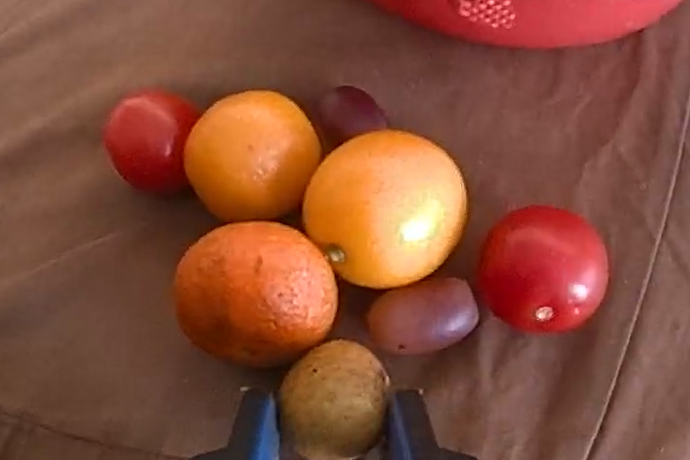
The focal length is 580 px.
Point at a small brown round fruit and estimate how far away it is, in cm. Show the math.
Position in the image: (335, 391)
Edge pixels: (305, 354), (366, 451)
Apparent span = √((366 - 305)² + (451 - 354)²) = 115 px
Real span ≈ 2.4 cm
Depth = focal length × real span / apparent span = 580 × 2.4 / 115 = 12.1 cm
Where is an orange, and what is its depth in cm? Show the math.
Position in the image: (387, 203)
Edge pixels: (327, 255), (450, 158)
Apparent span = √((450 - 327)² + (255 - 158)²) = 157 px
Real span ≈ 3.6 cm
Depth = focal length × real span / apparent span = 580 × 3.6 / 157 = 13.3 cm
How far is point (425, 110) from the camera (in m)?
0.17
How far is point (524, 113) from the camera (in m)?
0.17
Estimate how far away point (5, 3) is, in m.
0.26
